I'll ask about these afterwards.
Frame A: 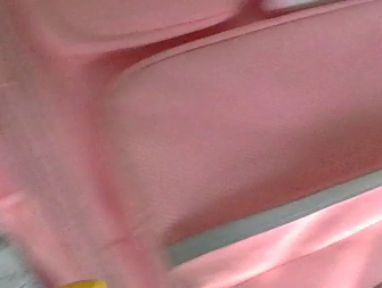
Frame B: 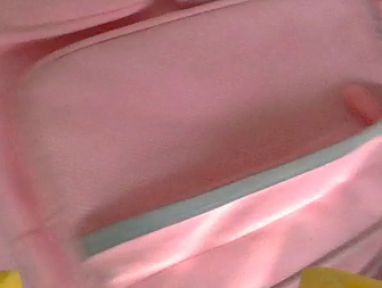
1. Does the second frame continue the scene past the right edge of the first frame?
Yes.
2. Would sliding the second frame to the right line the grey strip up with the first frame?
Yes.
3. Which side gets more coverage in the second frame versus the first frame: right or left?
Right.
